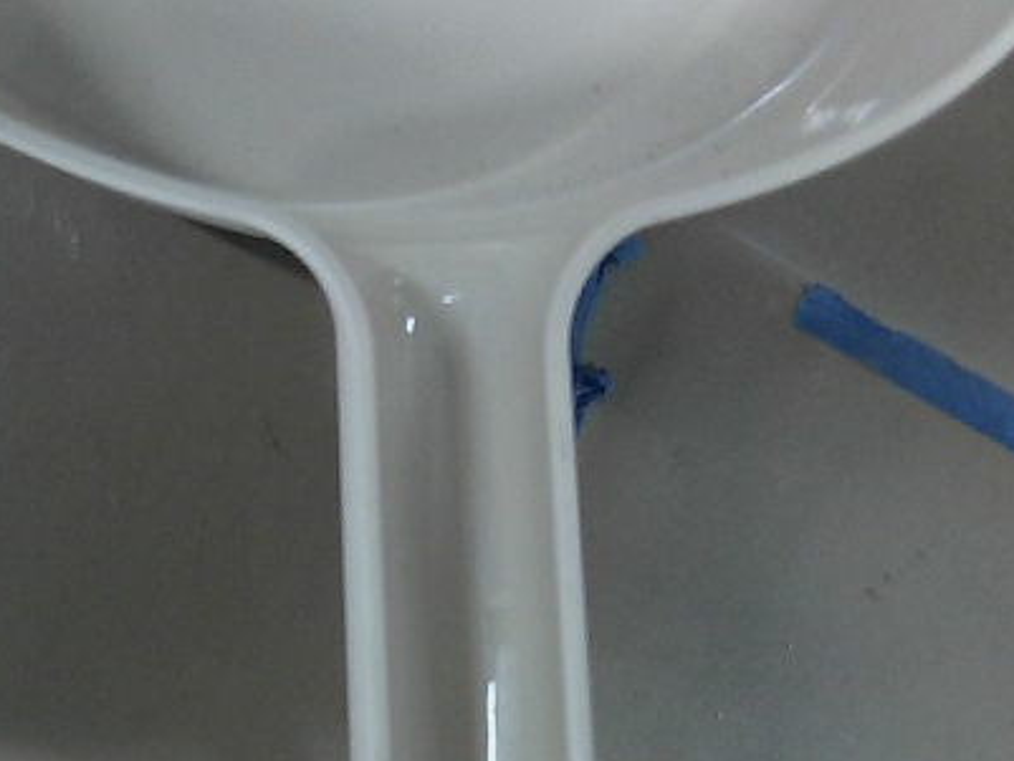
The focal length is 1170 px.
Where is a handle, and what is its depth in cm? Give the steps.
Pixel: (466, 638)
Endpoints: (350, 702), (587, 692)
Size in the image = sqrt((587 - 350)^2 + (702 - 692)^2) = 237 px
Actual size ≈ 2.9 cm
Depth = focal length * actual size / size in the image = 1170 * 2.9 / 237 = 14.3 cm
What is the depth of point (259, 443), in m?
0.222
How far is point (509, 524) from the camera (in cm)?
15.2
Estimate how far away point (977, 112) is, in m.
0.231
